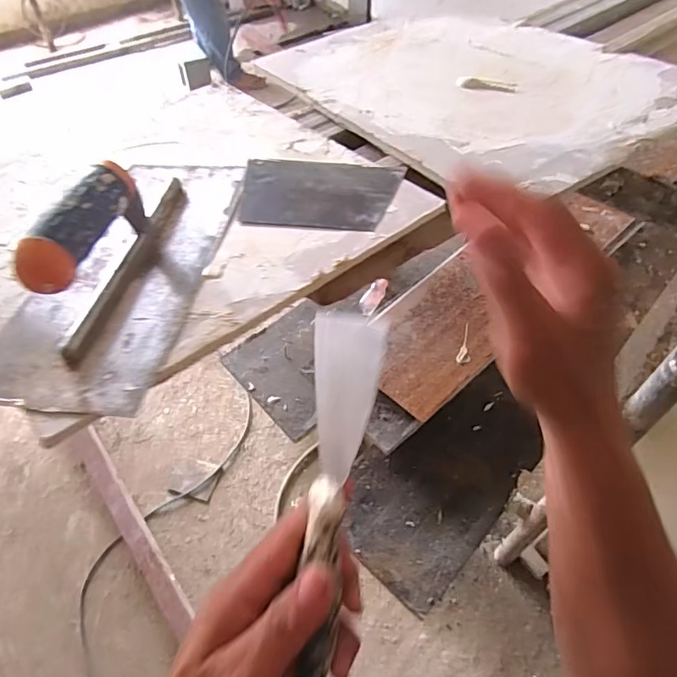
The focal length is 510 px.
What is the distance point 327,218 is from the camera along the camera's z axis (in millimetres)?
423

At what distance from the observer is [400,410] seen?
755mm

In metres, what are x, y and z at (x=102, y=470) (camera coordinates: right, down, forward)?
(-0.749, 0.419, 1.617)

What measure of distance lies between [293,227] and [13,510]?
166.5cm

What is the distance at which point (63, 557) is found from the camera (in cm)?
149.5

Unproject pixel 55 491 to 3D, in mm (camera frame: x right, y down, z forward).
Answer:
(-900, 486, 1618)

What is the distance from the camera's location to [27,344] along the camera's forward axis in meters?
0.35

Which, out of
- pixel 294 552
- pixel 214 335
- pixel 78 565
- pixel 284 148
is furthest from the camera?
pixel 78 565

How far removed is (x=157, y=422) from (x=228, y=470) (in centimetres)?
32.0

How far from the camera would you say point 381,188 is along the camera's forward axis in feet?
1.45

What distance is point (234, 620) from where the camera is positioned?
10.19 inches

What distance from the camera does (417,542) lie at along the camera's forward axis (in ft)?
2.27

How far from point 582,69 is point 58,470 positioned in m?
1.77

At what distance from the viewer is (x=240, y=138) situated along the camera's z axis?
0.52 metres

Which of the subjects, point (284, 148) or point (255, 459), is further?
point (255, 459)

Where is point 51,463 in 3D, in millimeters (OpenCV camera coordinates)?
(-941, 410, 1666)

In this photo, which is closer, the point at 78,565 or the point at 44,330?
the point at 44,330

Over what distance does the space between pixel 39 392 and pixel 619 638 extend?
373mm

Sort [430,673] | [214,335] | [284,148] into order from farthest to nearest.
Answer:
[430,673], [284,148], [214,335]

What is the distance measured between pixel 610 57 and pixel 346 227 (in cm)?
45.4

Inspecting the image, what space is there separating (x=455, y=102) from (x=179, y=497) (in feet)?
4.71

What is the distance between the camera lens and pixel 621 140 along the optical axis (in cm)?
48.3

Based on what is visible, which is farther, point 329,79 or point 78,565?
point 78,565
